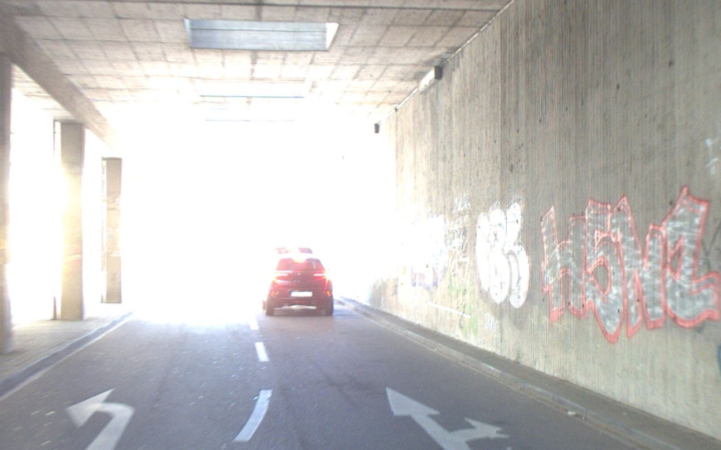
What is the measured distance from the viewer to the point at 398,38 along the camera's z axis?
602 inches

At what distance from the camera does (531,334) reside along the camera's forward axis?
40.6ft

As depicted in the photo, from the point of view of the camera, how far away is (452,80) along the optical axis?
1711 cm

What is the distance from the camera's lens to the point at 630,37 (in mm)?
9360

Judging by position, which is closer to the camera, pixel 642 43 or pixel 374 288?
pixel 642 43

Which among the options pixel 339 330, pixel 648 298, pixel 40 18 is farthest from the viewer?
pixel 339 330

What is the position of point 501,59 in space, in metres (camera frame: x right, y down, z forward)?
(2.11, -2.37, 13.95)

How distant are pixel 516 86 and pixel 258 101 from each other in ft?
30.2

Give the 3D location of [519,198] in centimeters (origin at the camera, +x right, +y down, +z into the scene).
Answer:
(223, -36, 1305)

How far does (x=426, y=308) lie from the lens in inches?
759

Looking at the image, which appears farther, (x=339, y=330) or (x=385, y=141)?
(x=385, y=141)

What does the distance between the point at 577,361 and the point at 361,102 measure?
12.0 m

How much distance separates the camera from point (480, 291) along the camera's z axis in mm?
15184

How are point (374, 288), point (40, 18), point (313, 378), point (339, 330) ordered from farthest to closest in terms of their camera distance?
point (374, 288) → point (339, 330) → point (40, 18) → point (313, 378)

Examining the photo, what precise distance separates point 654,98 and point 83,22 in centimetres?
880

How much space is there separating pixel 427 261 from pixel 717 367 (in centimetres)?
1191

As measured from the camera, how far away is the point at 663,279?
857cm

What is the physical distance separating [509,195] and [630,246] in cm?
423

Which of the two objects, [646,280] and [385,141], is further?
[385,141]

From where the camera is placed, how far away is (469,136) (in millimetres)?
15756

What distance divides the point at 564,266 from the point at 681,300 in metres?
2.98

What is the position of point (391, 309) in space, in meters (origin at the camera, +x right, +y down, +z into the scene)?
(0.78, 2.05, 23.66)

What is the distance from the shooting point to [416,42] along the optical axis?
15591mm
